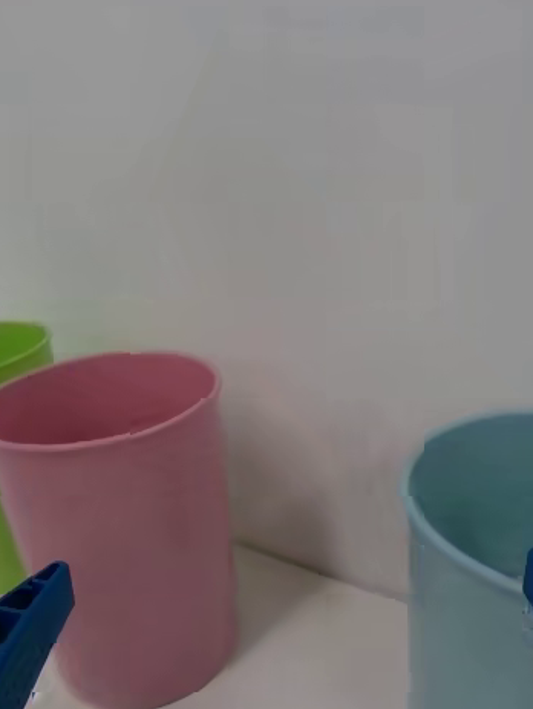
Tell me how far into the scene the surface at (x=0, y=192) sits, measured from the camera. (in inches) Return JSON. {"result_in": 24.2}
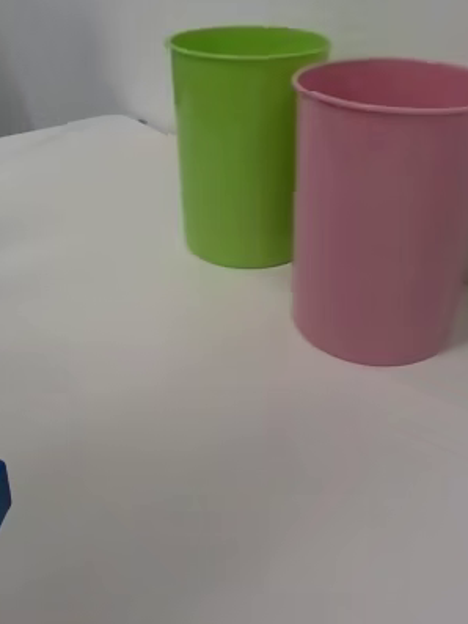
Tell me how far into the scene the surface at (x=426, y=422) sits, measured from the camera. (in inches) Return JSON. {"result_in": 18.6}
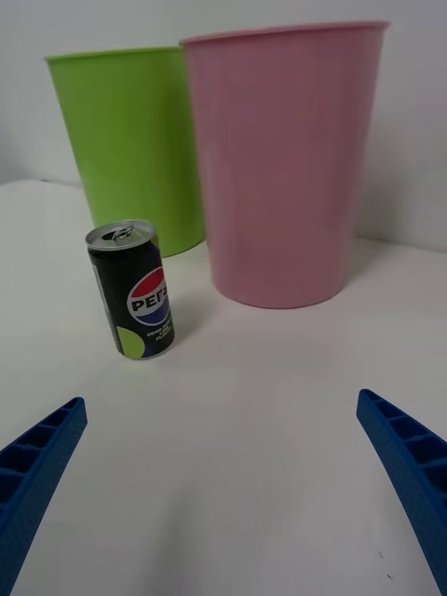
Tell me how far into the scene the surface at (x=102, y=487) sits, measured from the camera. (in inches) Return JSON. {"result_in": 8.3}
